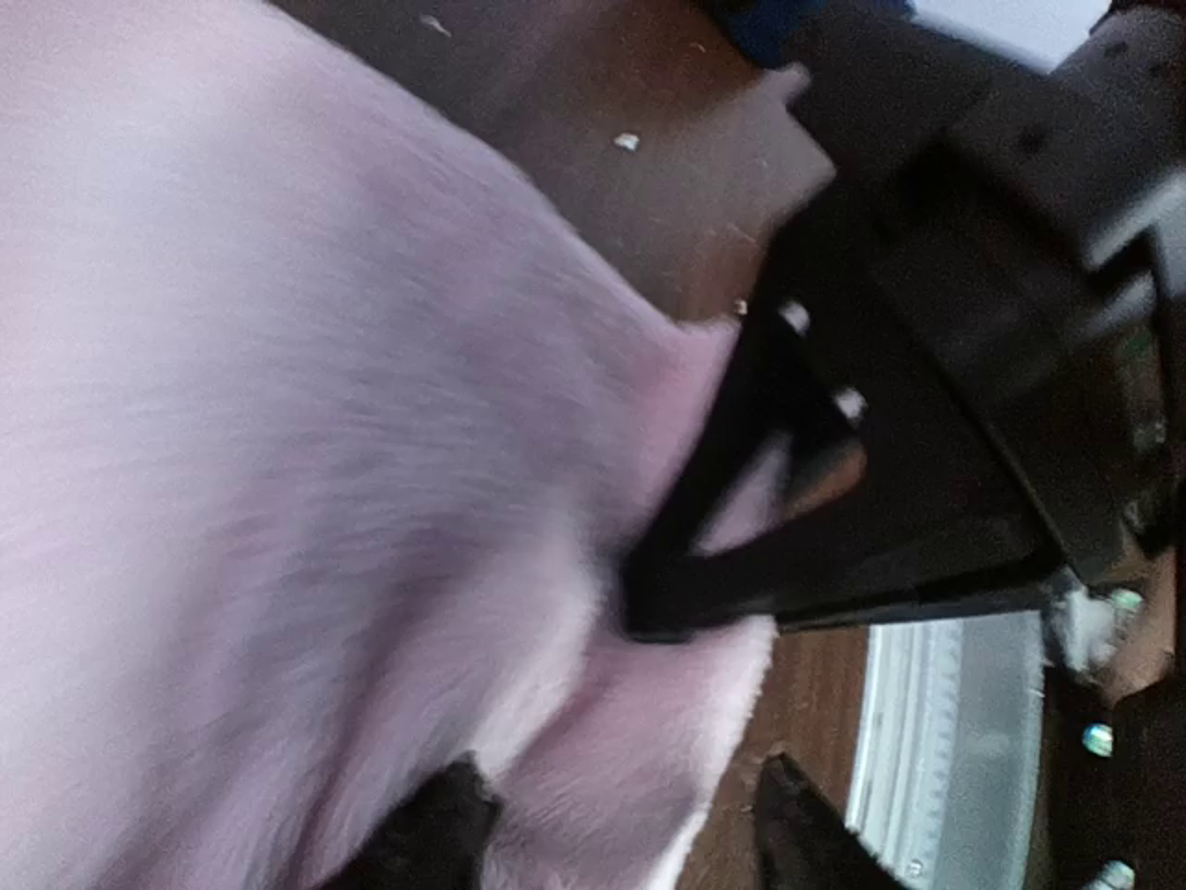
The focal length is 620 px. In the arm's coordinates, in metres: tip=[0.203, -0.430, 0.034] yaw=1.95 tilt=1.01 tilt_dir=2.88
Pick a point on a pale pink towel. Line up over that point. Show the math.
Pale pink towel: at (278, 464)
Where the gripper would land: (548, 772)
Error right in the image ≈ -0.054 m
Error up in the image ≈ 0.047 m
Image right, in the arm's axes = (cos(yaw), sin(yaw)) = (cos(1.95), sin(1.95)) = (-0.370, 0.929)
Image up, in the arm's axes = (-sin(yaw), cos(yaw)) = (-0.929, -0.370)
Move = error right * image right + error up * image up = -0.054 * (-0.370, 0.929) + 0.047 * (-0.929, -0.370) = (-0.024, -0.068) m
Target = tip + move = (0.203, -0.430) + (-0.024, -0.068) = (0.179, -0.498) m
Distance to move = sqrt((-0.024)^2 + (-0.068)^2) = 0.072 m
Already lined up (within 0.02 m)? 0.072 >= 0.02, so no
